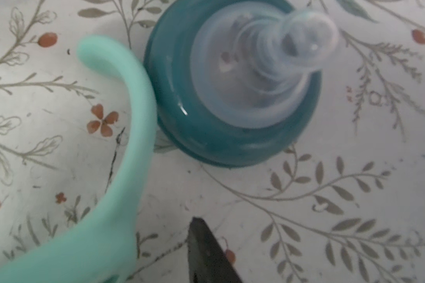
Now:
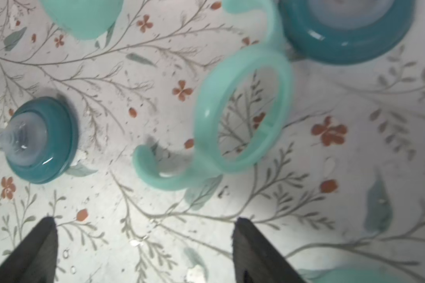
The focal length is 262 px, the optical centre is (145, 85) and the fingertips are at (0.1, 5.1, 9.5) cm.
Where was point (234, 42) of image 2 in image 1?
[78, 112]
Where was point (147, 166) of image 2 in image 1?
out of view
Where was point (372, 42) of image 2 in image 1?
[270, 145]
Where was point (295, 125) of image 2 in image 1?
[170, 257]
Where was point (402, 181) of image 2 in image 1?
out of view
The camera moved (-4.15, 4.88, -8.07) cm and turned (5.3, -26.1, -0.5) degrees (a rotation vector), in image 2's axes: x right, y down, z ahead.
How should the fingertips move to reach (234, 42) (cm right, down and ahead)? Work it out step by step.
In image 1: (78, 112)
Lens distortion: small
With the camera's turn undone = (78, 112) rotated by (-5.3, 26.1, 0.5) degrees = (199, 137)
Disparity in y = 137 - 42 = 95 px
Pixels from centre = 137 - 85 = 52 px
Depth = (focal length * move down - pixels from centre * move ahead) / disparity = (262 * 4.88 - 52 * (-8.07)) / 95 = (1278.56 - (-419.64)) / 95 = 1698.2 / 95 = 17.9 cm
Right of the camera = (x - centre x) * depth / focal length = (234 - 145) * 17.9 / 262 = 6.1 cm
Down from the camera = (y - centre y) * depth / focal length = (42 - 85) * 17.9 / 262 = -2.9 cm
From the fingertips = (right, down, depth) - fingertips = (6.1, -2.9, 17.9) - (0.1, 5.1, 9.5) = (6.0, -8.0, 8.4) cm
Is that point where the fingertips would close? no
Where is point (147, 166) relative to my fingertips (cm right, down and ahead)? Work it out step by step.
In image 1: out of view, so can't triangulate
Depth by eye ~ 18.5 cm
Right of the camera ~ 0.2 cm
Down from the camera ~ 5.3 cm
From the fingertips = (right, down, depth) - fingertips = (0.2, 5.3, 18.5) - (0.1, 5.1, 9.5) = (0.1, 0.2, 9.0) cm
Is that point where the fingertips would close? no
